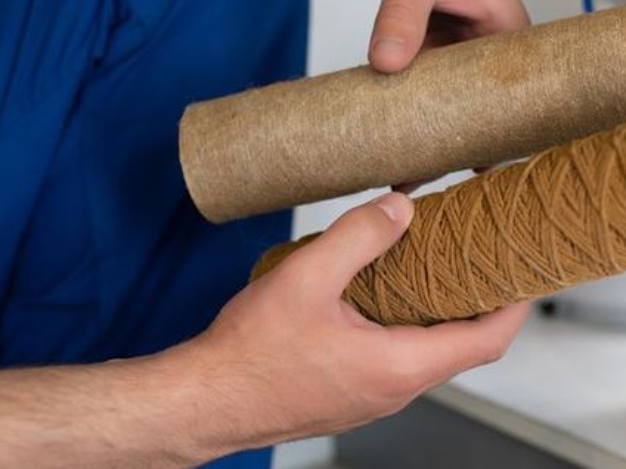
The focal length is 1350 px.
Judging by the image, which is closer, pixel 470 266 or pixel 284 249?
pixel 470 266

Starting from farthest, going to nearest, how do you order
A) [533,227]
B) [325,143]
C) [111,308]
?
[111,308]
[325,143]
[533,227]

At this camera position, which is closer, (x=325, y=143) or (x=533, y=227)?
(x=533, y=227)

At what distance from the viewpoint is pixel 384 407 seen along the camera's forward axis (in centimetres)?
71

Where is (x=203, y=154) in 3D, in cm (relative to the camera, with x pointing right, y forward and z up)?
(-6, 80, 5)

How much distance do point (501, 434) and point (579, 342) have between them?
0.16 metres

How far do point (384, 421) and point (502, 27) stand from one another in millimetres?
548

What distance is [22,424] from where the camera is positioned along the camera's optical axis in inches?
25.8

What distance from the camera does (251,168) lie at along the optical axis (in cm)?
79

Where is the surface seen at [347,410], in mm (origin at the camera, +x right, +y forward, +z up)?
(18, 693, -89)

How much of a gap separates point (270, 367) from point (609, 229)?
0.18 meters

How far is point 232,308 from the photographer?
0.68 meters

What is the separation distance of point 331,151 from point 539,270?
0.16 metres

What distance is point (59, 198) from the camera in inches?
38.7

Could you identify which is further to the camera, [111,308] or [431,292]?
[111,308]

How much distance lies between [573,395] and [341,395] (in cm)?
45

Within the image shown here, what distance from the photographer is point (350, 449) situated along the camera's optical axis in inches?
53.9

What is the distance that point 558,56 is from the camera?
0.68m

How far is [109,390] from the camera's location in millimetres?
668

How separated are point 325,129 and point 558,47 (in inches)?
5.7

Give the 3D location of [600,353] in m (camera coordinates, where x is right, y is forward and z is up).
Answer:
(0.26, 1.19, -0.11)

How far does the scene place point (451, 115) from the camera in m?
0.72

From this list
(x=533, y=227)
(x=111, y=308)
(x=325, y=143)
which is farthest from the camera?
(x=111, y=308)
